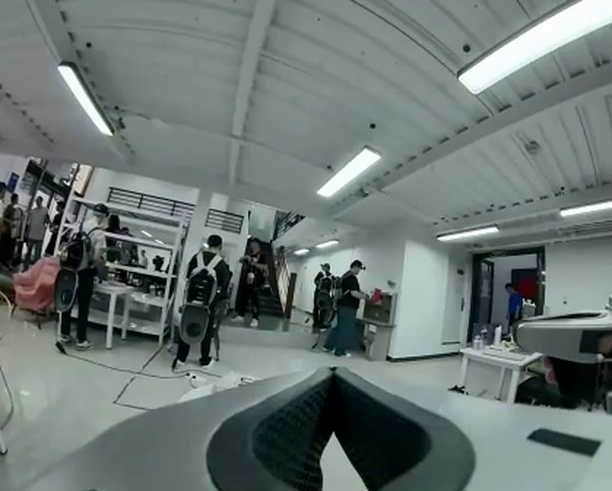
- What depth would a depth sensor at the camera report for the spot at pixel <295, 152>, in meters? Tell me briefly.
- Along the camera's viewing axis, the spot at pixel <295, 152> is 2.89 m out.
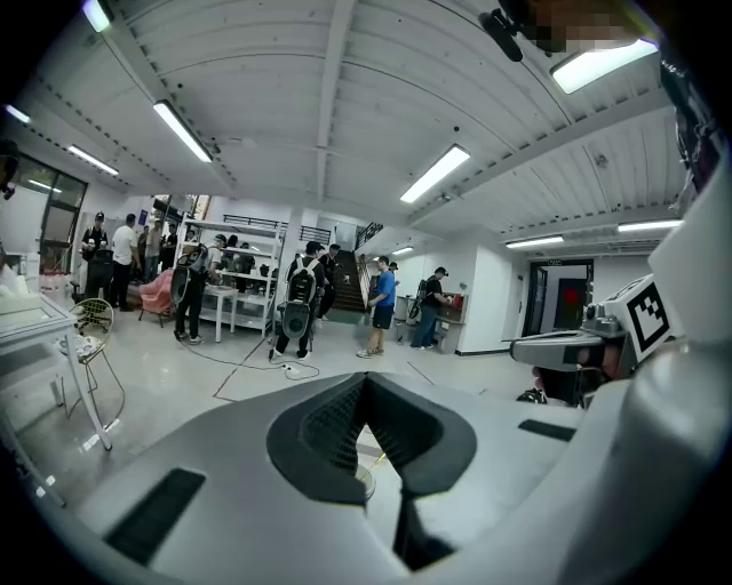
- What depth would a depth sensor at the camera report for the spot at pixel <293, 213>, in meters? Tell me briefly.
- Along the camera's viewing axis, the spot at pixel <293, 213> is 3.21 m out.
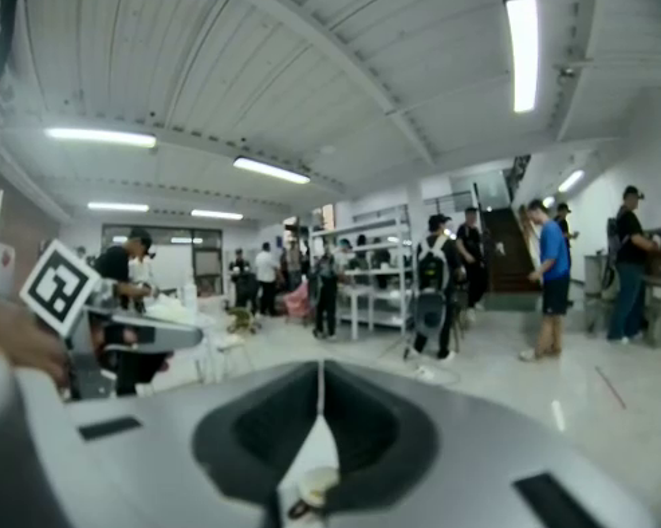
- What depth would a depth sensor at the camera report for the spot at pixel <217, 134>, in meters? Tell me briefly.
- Along the camera's viewing axis, the spot at pixel <217, 134> is 2.11 m out.
